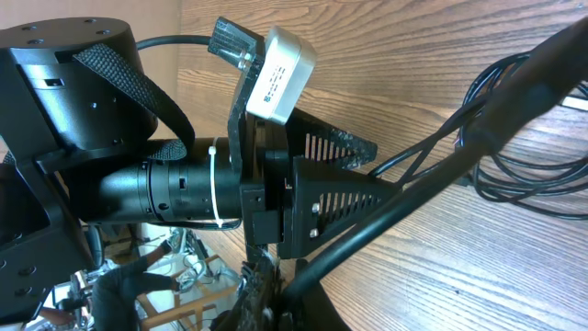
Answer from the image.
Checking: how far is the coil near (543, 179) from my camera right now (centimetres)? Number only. 28
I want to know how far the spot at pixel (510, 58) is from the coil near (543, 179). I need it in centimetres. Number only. 12
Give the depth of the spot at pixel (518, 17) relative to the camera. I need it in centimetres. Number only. 28
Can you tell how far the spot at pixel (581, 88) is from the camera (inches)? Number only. 10
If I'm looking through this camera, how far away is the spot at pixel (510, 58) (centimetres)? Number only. 28
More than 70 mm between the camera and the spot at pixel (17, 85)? Yes
